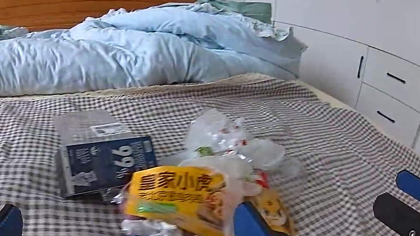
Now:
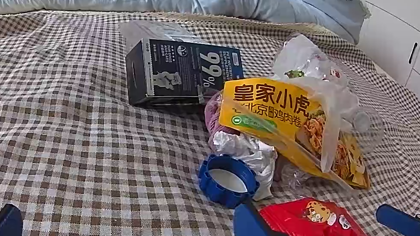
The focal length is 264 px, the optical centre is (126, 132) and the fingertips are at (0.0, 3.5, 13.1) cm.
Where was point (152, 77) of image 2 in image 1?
[71, 178]
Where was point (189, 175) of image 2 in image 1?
out of view
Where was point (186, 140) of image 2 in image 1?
[107, 225]
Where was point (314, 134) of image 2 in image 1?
[218, 205]
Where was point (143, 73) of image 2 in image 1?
[64, 175]
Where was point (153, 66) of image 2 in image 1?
[71, 169]
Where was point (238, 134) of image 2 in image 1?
[144, 219]
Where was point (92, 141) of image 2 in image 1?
[28, 235]
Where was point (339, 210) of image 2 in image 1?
out of view
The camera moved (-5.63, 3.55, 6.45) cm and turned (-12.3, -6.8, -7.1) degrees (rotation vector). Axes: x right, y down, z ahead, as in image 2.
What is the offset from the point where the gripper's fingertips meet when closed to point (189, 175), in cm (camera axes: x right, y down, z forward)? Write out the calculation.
In image 1: out of view, so can't triangulate
Estimated depth: about 22.4 cm
Right of the camera: about 5.5 cm
Down from the camera: about 3.8 cm
Offset = (right, down, depth) - fingertips = (5.5, 3.8, 22.4) - (0.0, 3.5, 13.1) = (5.5, 0.3, 9.3) cm
If I closed now, would that point be between the fingertips? no
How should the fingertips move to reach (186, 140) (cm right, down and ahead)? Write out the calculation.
In image 1: (107, 225)
Lens distortion: small
Without the rotation = (107, 225) rotated by (12.3, 6.8, 7.1) degrees = (131, 164)
Parallax in x = 131 - 186 = -55 px
Pixels from centre = 131 - 126 = 5 px
Depth = (focal length * move right - pixels from centre * move ahead) / parallax = (264 * (-5.63) - 5 * 6.45) / (-55) = (-1486.32 - 32.25) / (-55) = -1518.57 / (-55) = 27.6 cm
Right of the camera = (x - centre x) * depth / focal length = (186 - 126) * 27.6 / 264 = 6.3 cm
Down from the camera = (y - centre y) * depth / focal length = (140 - 132) * 27.6 / 264 = 0.8 cm
Offset = (right, down, depth) - fingertips = (6.3, 0.8, 27.6) - (0.0, 3.5, 13.1) = (6.3, -2.7, 14.5) cm
If I closed now, would that point be between the fingertips? no
